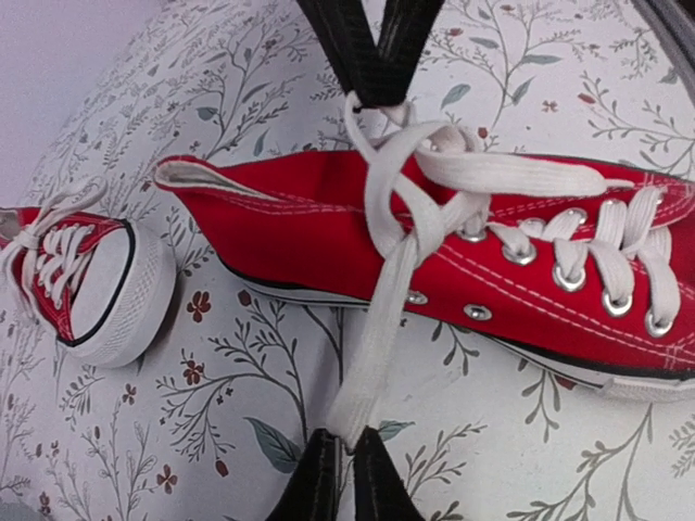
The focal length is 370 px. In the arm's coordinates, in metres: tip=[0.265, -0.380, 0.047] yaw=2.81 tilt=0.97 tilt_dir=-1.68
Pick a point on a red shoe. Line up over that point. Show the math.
Red shoe: pixel (92, 276)
Spot straight below the gripper: (380, 440)
Error right in the picture ~ -0.134 m
Error up in the picture ~ 0.068 m
Picture right, in the arm's axes = (cos(yaw), sin(yaw)) = (cos(2.81), sin(2.81)) = (-0.946, 0.326)
Picture up, in the arm's axes = (-sin(yaw), cos(yaw)) = (-0.326, -0.946)
Move = error right * picture right + error up * picture up = -0.134 * (-0.946, 0.326) + 0.068 * (-0.326, -0.946) = (0.105, -0.108) m
Goal = tip + move = (0.265, -0.380) + (0.105, -0.108) = (0.370, -0.488) m
Length of the move = sqrt(0.105**2 + (-0.108)**2) = 0.151 m
Lined up already (within 0.02 m)? 0.151 >= 0.02, so no
